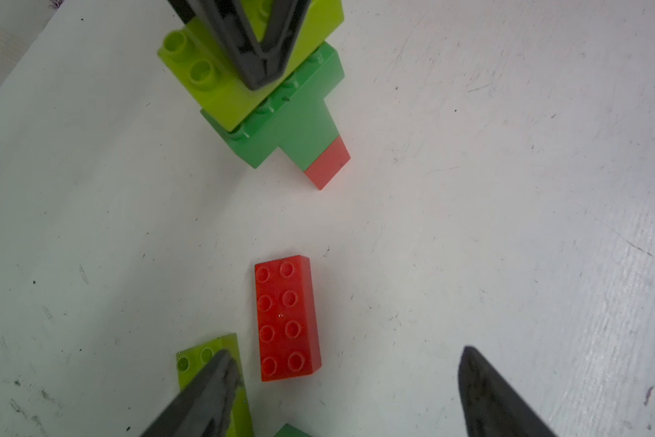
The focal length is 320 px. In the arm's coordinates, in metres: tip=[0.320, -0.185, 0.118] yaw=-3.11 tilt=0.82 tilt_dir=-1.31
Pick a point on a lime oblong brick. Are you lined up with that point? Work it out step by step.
Lime oblong brick: at (193, 56)
Spot straight below the gripper: (391, 328)
Error right in the picture ≈ -0.040 m
Error up in the picture ≈ 0.081 m
Picture right, in the arm's axes = (cos(yaw), sin(yaw)) = (cos(-3.11), sin(-3.11)) = (-1.000, -0.032)
Picture up, in the arm's axes = (-sin(yaw), cos(yaw)) = (0.032, -1.000)
Move = error right × picture right + error up × picture up = -0.040 × (-1.000, -0.032) + 0.081 × (0.032, -1.000) = (0.043, -0.080) m
Target = tip + move = (0.320, -0.185) + (0.043, -0.080) = (0.363, -0.265) m
Length of the move = √(0.043² + (-0.080)²) = 0.091 m
Lined up (within 0.02 m)? 0.091 ≥ 0.02, so no
